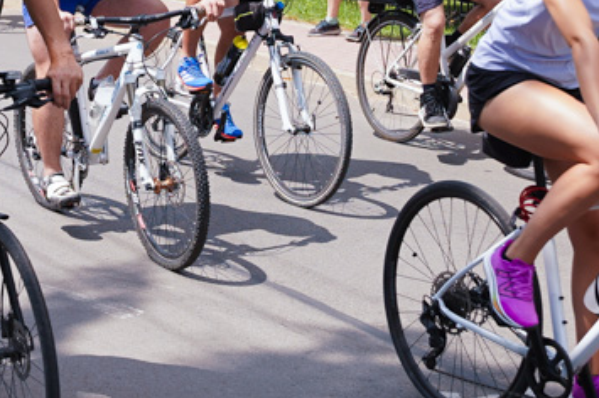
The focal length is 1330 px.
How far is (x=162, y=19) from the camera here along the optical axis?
6.82 metres

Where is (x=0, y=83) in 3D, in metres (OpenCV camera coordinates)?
(-0.98, -0.38, 4.28)

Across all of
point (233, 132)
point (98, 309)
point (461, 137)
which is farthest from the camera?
point (461, 137)

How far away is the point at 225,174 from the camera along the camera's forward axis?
8420mm

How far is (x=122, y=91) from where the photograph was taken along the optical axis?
6805 millimetres

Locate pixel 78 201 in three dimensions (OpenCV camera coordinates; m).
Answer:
(-1.15, 0.01, 6.84)

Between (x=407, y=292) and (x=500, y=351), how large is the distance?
0.49 meters

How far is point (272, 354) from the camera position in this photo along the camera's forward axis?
5412 millimetres

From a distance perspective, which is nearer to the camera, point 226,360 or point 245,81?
point 226,360

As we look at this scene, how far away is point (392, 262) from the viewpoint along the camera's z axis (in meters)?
4.93

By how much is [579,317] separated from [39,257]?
3228 millimetres

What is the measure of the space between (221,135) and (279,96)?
67cm

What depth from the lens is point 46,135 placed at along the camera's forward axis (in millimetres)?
7002

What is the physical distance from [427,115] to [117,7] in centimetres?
240

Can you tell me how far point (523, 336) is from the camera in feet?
14.3

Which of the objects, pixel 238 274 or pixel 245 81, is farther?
pixel 245 81

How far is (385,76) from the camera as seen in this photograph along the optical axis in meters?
9.52

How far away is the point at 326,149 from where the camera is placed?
7.50m

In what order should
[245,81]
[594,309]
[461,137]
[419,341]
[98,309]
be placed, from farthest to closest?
[245,81] → [461,137] → [98,309] → [419,341] → [594,309]

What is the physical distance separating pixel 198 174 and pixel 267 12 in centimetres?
141

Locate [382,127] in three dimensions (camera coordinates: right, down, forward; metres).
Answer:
(0.58, -0.51, 9.45)

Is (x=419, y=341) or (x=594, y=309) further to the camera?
(x=419, y=341)

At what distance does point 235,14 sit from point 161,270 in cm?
182
